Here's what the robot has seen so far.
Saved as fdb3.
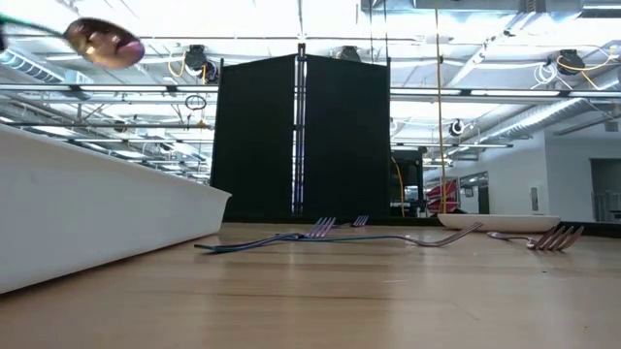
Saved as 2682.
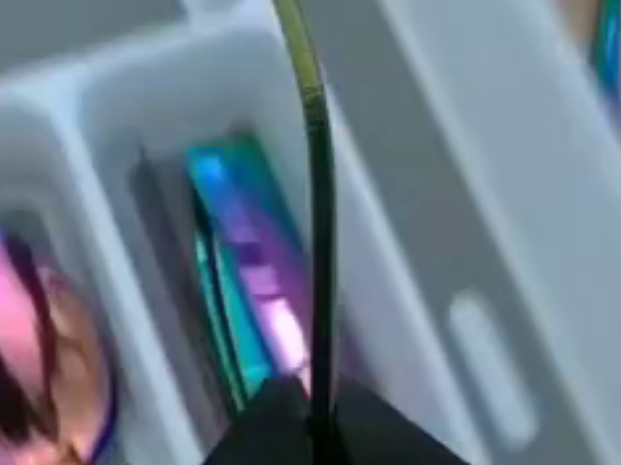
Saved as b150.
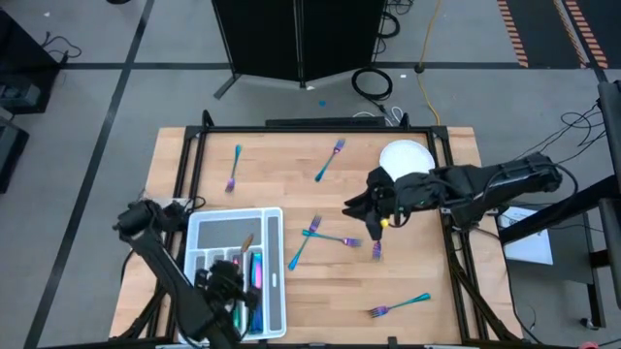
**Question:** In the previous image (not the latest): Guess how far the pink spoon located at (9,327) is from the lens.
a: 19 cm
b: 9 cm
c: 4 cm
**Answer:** a: 19 cm

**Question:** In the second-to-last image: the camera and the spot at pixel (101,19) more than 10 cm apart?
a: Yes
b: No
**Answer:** a: Yes

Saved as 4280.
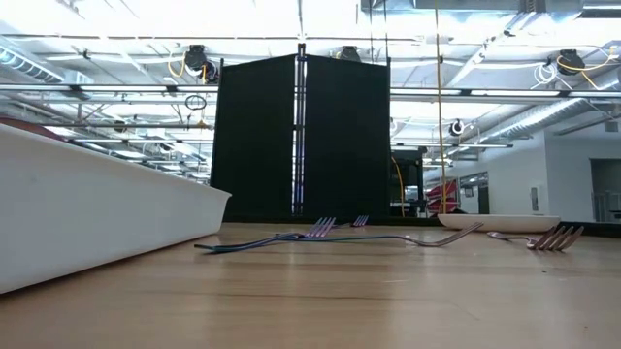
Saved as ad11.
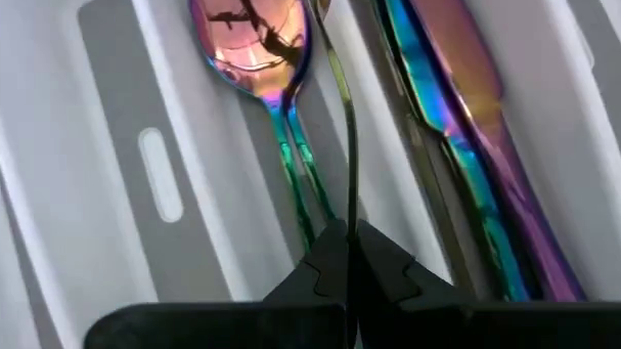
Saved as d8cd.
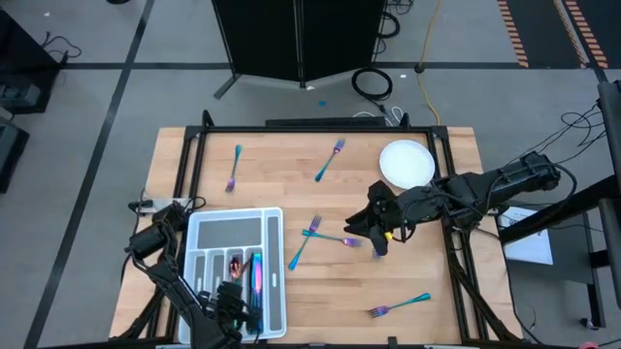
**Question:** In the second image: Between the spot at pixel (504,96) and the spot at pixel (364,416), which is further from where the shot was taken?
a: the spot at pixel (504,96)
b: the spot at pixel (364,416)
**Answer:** a: the spot at pixel (504,96)

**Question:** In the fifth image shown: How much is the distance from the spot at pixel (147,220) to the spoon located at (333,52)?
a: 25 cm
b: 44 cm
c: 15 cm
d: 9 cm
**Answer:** d: 9 cm

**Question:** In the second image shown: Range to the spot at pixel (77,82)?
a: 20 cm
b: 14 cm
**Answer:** a: 20 cm

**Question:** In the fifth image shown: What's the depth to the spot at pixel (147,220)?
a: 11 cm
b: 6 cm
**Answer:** a: 11 cm

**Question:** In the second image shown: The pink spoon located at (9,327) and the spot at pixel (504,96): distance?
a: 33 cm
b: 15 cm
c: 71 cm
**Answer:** b: 15 cm

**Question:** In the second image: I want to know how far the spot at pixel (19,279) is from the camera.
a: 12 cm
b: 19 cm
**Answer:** b: 19 cm

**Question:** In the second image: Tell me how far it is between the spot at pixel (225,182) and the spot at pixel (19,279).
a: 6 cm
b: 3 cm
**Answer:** a: 6 cm

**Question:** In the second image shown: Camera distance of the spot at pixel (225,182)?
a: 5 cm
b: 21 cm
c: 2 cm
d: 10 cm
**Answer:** b: 21 cm

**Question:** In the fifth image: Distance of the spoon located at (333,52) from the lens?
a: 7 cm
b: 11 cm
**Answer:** b: 11 cm

